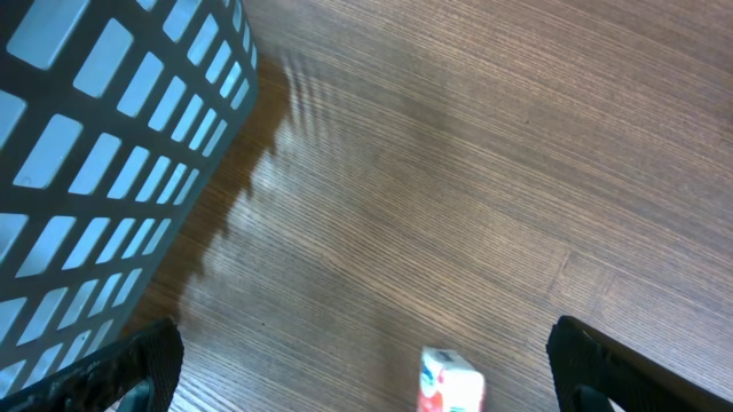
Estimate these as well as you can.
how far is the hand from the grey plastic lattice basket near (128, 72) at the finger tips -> Approximately 5.1in.
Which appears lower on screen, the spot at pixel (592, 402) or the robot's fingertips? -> The spot at pixel (592, 402).
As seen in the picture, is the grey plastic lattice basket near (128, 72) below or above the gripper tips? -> Above.
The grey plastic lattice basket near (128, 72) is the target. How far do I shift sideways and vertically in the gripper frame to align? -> 3.5in to the left, then 2.2in up.
